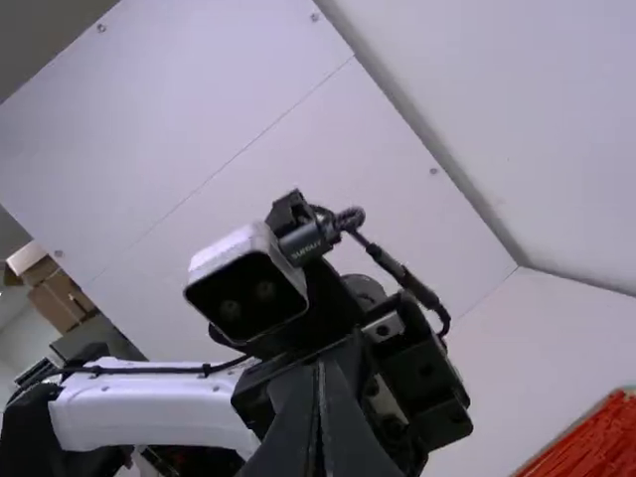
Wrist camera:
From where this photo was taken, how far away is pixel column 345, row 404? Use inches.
That's 2.8 inches.
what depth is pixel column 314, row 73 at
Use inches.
About 32.4 inches from the camera.
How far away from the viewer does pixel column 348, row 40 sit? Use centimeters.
Roughly 85.3 centimeters.
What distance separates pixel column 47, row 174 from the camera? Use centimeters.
80.2 centimeters or so.
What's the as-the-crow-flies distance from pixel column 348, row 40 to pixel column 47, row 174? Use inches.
Straight line: 27.6 inches.
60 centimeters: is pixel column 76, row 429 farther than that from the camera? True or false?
False.
